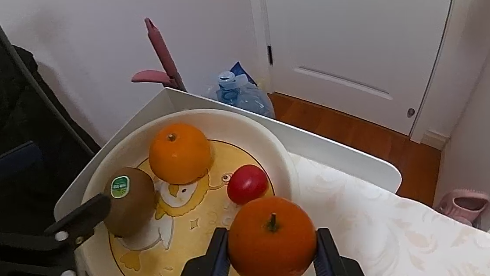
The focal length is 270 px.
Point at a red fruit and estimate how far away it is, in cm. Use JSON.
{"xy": [248, 184], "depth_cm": 21.2}
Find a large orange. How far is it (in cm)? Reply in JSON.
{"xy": [272, 242], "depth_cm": 10.3}
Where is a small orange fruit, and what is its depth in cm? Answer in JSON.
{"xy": [180, 151], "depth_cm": 21.6}
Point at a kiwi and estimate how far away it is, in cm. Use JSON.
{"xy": [129, 188], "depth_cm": 20.3}
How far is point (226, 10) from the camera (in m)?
0.926
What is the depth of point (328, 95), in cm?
127.8
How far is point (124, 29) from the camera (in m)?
0.597
